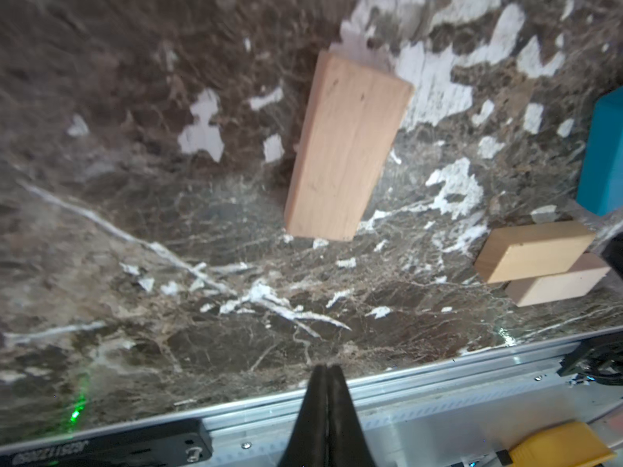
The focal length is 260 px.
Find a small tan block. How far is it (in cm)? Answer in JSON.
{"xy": [569, 285], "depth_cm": 18.0}
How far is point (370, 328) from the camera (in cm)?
18.7
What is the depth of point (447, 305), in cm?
19.1
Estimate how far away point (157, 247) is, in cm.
11.2
